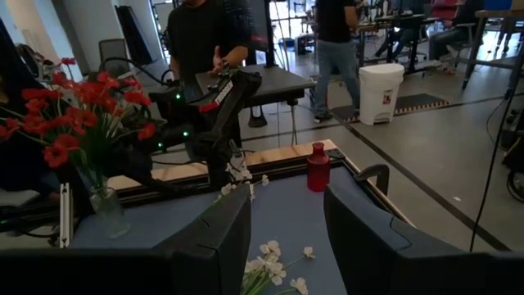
[INFO] true width of the small red vase seen at <319, 159>: 2.1 inches
[INFO] the small red vase seen at <319, 159> size along longest axis: 5.1 inches
